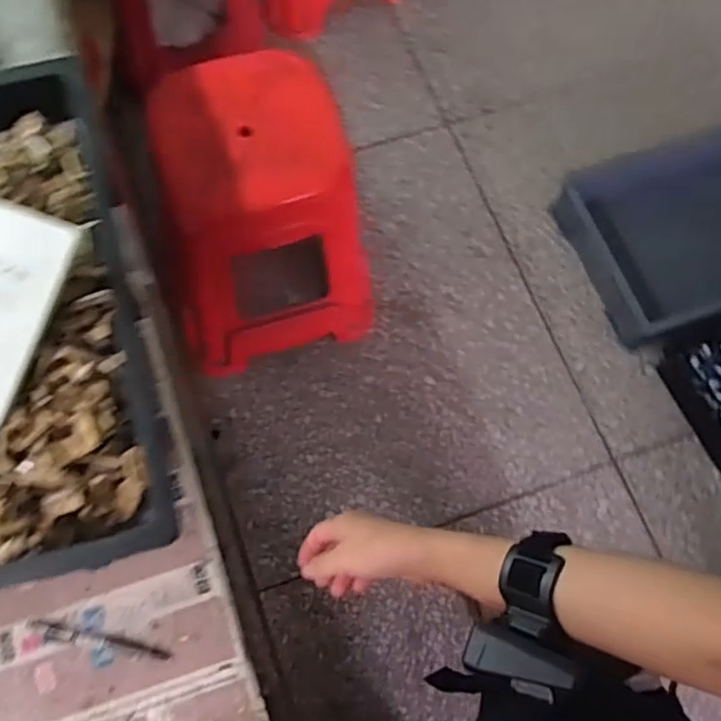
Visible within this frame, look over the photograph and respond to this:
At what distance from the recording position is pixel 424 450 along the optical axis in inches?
60.01

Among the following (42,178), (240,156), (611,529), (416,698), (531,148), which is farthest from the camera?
(531,148)

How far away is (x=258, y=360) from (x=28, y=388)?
1109mm

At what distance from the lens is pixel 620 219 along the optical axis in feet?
6.012

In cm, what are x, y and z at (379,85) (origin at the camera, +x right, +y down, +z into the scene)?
(5.0, -77.2, 197.3)

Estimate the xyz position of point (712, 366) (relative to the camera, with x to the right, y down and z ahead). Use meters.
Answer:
(0.809, 0.018, 1.588)

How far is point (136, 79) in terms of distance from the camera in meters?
1.707

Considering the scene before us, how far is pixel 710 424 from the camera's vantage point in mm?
1572

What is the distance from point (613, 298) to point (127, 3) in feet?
4.317

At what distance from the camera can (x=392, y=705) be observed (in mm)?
1324

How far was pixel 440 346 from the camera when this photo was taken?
1638mm

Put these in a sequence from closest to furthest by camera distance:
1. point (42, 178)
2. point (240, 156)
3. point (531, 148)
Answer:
point (42, 178)
point (240, 156)
point (531, 148)

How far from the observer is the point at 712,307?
63.69 inches

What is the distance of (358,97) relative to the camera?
76.99 inches

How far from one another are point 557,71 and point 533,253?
1.675 feet

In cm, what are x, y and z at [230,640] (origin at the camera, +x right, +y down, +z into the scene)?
(-12.5, 26.9, 62.1)

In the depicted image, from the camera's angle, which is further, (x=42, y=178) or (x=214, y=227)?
(x=214, y=227)

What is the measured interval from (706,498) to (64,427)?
1.457 m

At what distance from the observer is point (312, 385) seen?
1.579 meters

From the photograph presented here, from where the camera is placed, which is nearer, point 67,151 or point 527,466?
point 67,151

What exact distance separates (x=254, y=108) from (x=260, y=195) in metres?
0.143

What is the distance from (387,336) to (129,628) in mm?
1094

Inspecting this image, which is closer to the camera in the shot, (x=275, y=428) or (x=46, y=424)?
(x=46, y=424)
